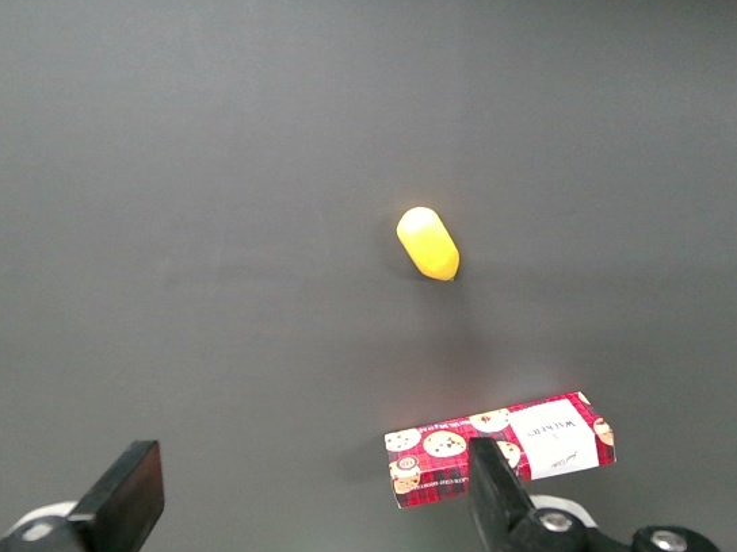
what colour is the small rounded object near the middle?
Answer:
It's yellow.
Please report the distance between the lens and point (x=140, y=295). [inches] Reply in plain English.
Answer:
From the viewpoint of this photo, point (x=140, y=295) is 22.9 inches away.
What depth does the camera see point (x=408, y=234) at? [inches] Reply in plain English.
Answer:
Point (x=408, y=234) appears at a camera distance of 21.3 inches.
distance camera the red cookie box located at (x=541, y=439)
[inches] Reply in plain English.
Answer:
The z-distance from the camera to the red cookie box located at (x=541, y=439) is 22.2 inches.
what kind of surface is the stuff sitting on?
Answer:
It's a plain, smooth grey surface.
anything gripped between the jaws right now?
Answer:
No, nothing gripped
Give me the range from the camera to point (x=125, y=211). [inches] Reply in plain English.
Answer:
The scene depth at point (x=125, y=211) is 22.1 inches.
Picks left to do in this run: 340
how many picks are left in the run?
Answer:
340 picks
